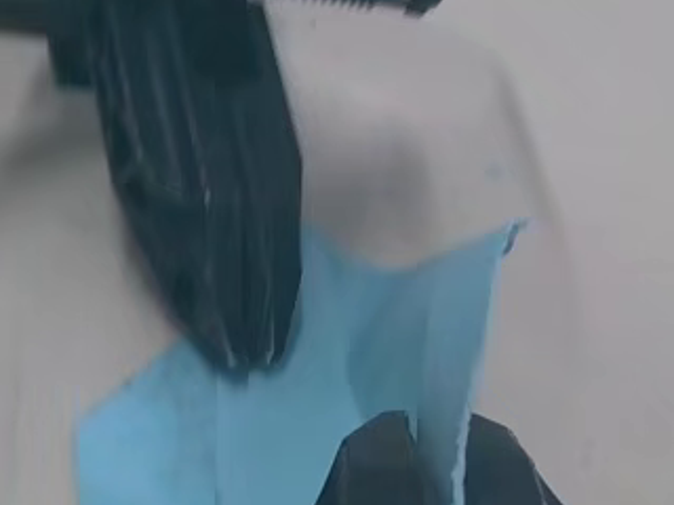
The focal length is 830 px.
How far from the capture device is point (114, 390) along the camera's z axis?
0.564ft

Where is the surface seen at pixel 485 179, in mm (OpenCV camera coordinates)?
(45, -22, 254)

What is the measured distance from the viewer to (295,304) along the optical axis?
0.177m

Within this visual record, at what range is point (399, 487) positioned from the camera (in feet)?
0.237

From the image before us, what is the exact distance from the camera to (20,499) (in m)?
0.155

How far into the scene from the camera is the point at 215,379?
0.174 meters

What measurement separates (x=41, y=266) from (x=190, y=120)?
52mm

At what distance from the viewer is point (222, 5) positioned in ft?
0.590

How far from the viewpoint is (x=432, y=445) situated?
0.080 m

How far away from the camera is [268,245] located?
0.172 meters

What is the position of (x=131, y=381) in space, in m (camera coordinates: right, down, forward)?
(-0.043, 0.028, 0.173)

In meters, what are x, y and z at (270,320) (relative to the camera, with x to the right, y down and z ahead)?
(-0.014, 0.015, 0.172)

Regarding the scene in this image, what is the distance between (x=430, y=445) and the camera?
80mm
